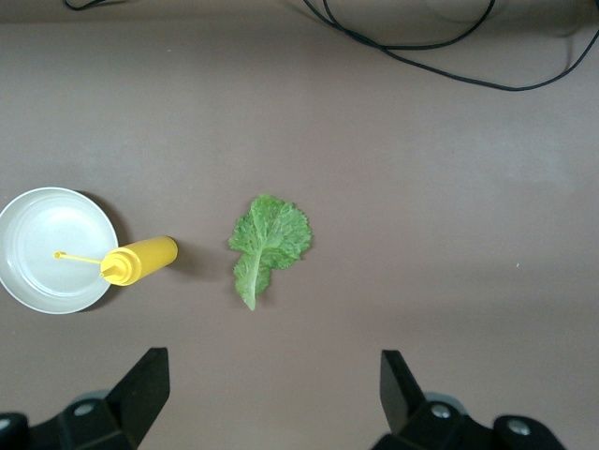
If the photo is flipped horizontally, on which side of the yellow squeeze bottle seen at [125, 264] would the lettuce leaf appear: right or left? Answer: Left.
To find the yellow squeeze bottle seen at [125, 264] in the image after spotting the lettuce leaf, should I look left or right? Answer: Left.
